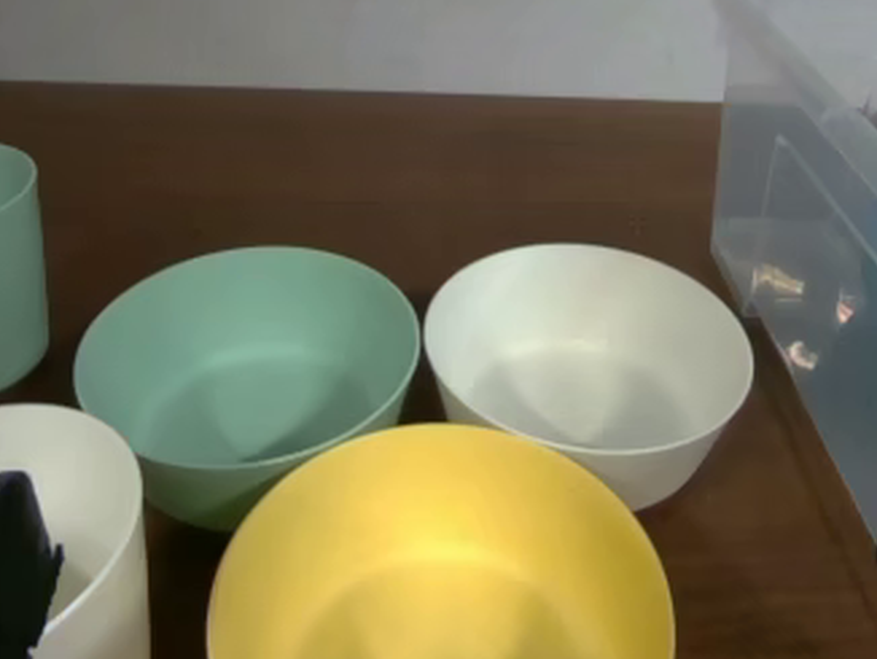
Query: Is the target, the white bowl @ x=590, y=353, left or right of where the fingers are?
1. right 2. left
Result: 1
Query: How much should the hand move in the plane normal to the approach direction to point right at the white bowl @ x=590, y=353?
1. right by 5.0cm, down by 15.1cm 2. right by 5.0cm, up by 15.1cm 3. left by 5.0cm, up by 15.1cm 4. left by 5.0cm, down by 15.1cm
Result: 1
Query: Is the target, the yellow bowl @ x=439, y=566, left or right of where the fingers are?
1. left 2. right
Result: 1
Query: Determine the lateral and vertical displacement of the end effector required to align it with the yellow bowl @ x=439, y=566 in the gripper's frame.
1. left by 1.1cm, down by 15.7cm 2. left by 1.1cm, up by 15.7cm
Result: 1
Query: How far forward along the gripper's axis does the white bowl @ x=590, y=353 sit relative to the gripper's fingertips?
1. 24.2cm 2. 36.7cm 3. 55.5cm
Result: 1
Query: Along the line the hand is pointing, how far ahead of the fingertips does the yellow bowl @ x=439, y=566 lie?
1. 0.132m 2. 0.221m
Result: 1
